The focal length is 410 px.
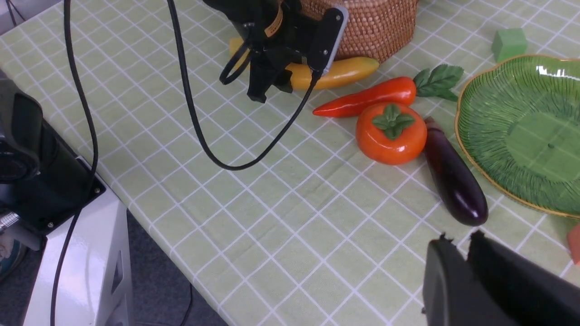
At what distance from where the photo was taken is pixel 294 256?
1.593 ft

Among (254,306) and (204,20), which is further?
(204,20)

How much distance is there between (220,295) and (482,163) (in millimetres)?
354

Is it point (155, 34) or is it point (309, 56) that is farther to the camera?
point (155, 34)

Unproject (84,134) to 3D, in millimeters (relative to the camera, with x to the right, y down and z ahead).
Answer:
(-329, -55, 635)

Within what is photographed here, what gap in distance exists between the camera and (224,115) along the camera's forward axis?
0.62 metres

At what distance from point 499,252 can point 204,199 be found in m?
0.48

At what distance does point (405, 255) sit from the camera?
0.47 m

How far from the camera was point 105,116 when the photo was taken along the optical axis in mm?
651

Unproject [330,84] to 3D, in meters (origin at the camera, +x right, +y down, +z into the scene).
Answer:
(0.046, -0.126, 0.604)

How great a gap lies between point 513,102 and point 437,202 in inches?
7.57

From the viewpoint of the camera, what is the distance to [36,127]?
464 millimetres

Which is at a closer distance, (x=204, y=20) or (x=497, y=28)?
(x=497, y=28)

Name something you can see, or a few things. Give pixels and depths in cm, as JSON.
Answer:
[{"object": "eggplant", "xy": [453, 176], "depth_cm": 47.9}]

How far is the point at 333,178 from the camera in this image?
1.766 feet

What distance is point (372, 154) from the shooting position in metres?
0.51

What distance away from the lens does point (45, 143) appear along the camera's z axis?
1.564 ft

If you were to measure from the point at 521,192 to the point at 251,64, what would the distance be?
1.186 ft
